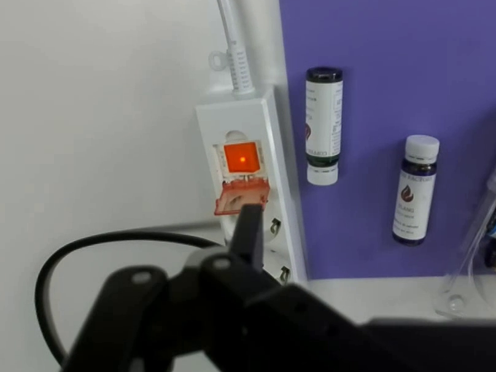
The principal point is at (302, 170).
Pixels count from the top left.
Using a camera-centered coordinate system with x right, y down, z forward, where is the small white bottle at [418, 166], in mm? -> 78, -3, 303
If the camera's axes are x right, y down, z forward, what are the coordinates of the orange-red switch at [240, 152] relative to the camera, in mm? -> -40, -12, 296
